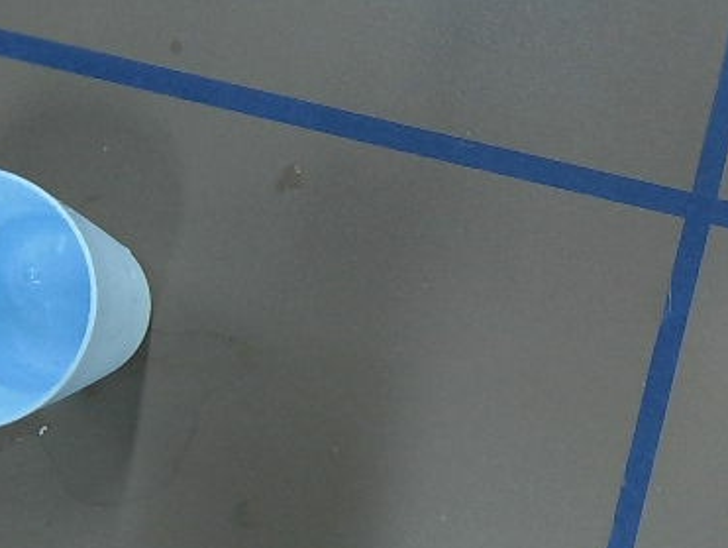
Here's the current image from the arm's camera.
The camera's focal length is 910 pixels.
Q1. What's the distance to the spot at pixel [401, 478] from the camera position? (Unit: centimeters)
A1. 33.9 centimeters

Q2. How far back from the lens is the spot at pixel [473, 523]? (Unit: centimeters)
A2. 33.5 centimeters

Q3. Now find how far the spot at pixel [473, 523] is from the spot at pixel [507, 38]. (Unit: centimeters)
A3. 18.4 centimeters

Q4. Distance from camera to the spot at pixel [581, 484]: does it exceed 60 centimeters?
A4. nope

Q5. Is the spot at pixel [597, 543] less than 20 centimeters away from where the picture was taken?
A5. nope

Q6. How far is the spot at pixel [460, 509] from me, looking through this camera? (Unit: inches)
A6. 13.2 inches

